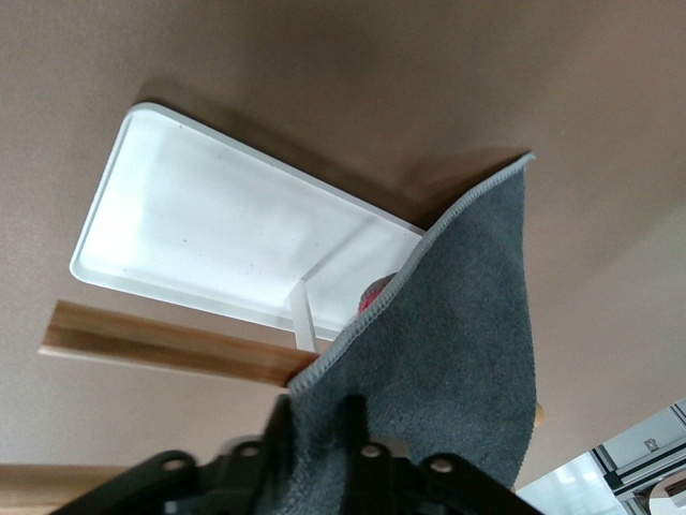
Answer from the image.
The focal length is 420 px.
### Please report the distance between the lens and the cloth at (450,343). Roughly is fine. Say it as you would aloud.
Seven inches

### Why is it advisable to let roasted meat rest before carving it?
Resting allows the juices to redistribute, so that less liquid is lost when the meat is carved.

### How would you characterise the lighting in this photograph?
The lighting is uneven, with a bright reflection on the left and soft shadows falling across the brown surface.

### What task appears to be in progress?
Picking up or moving a cloth

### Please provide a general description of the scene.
A black gripper holds a grey-blue cloth above a brown surface. A shallow white tray lies beyond it, with wooden pieces to the left and a small reddish object partly hidden behind the cloth. Part of a brighter background area is visible in the lower right corner.

### Give me the depth of the narrow white tray at (213,235). Roughly is fine. Say it as you would aloud.
Nine inches

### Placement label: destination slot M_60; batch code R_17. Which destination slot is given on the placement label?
The destination slot is M_60.

